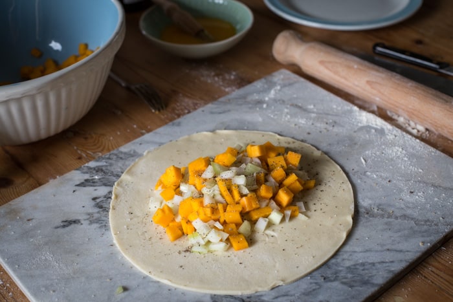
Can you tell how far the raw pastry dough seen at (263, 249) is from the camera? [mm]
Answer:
Estimated at 815 millimeters.
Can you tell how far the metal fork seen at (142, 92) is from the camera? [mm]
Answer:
Estimated at 1054 millimeters.
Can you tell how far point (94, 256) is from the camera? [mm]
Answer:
Estimated at 819 millimeters.
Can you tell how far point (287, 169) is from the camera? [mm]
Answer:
Estimated at 879 millimeters.
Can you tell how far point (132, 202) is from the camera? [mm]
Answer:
Estimated at 875 millimeters.
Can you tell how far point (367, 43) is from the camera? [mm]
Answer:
Estimated at 1165 millimeters.
